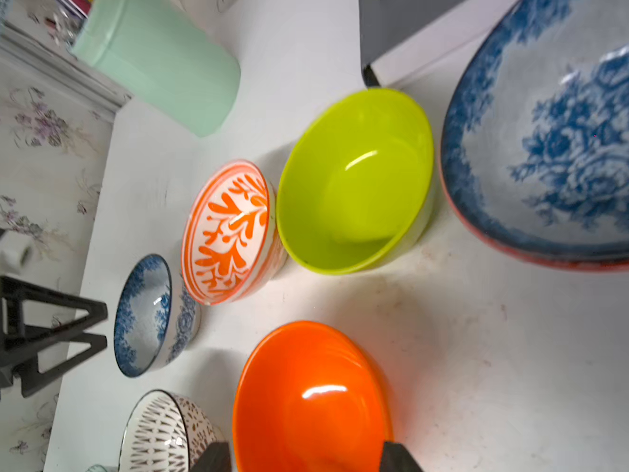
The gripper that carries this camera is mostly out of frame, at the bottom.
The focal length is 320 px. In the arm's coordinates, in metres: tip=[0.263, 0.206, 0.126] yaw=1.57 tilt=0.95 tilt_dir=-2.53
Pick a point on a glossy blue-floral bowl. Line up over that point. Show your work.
Glossy blue-floral bowl: pixel (152, 322)
Spot straight below the gripper: (390, 430)
Offset right in the image ~ -0.302 m
Offset up in the image ~ 0.074 m
Image right, in the arm's axes = (cos(yaw), sin(yaw)) = (cos(1.57), sin(1.57)) = (0.001, 1.000)
Image up, in the arm's axes = (-sin(yaw), cos(yaw)) = (-1.000, 0.001)
Move = offset right * image right + offset up * image up = -0.302 * (0.001, 1.000) + 0.074 * (-1.000, 0.001) = (-0.074, -0.302) m
Target = tip + move = (0.263, 0.206) + (-0.074, -0.302) = (0.189, -0.096) m
Length of the move = sqrt((-0.074)**2 + (-0.302)**2) = 0.311 m
Already lined up (within 0.02 m)? 0.311 >= 0.02, so no
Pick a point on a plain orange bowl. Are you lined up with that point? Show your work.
Plain orange bowl: pixel (310, 405)
Spot straight below the gripper: (390, 430)
Offset right in the image ~ -0.075 m
Offset up in the image ~ 0.003 m
Image right, in the arm's axes = (cos(yaw), sin(yaw)) = (cos(1.57), sin(1.57)) = (0.001, 1.000)
Image up, in the arm's axes = (-sin(yaw), cos(yaw)) = (-1.000, 0.001)
Move = offset right * image right + offset up * image up = -0.075 * (0.001, 1.000) + 0.003 * (-1.000, 0.001) = (-0.003, -0.075) m
Target = tip + move = (0.263, 0.206) + (-0.003, -0.075) = (0.260, 0.131) m
Length of the move = sqrt((-0.003)**2 + (-0.075)**2) = 0.075 m
Lined up (within 0.02 m)? 0.075 >= 0.02, so no
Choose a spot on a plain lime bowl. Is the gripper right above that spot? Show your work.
Plain lime bowl: pixel (354, 192)
Spot straight below the gripper: (390, 430)
Offset right in the image ~ -0.036 m
Offset up in the image ~ 0.144 m
Image right, in the arm's axes = (cos(yaw), sin(yaw)) = (cos(1.57), sin(1.57)) = (0.001, 1.000)
Image up, in the arm's axes = (-sin(yaw), cos(yaw)) = (-1.000, 0.001)
Move = offset right * image right + offset up * image up = -0.036 * (0.001, 1.000) + 0.144 * (-1.000, 0.001) = (-0.144, -0.036) m
Target = tip + move = (0.263, 0.206) + (-0.144, -0.036) = (0.119, 0.170) m
Length of the move = sqrt((-0.144)**2 + (-0.036)**2) = 0.148 m
Lined up (within 0.02 m)? 0.148 >= 0.02, so no
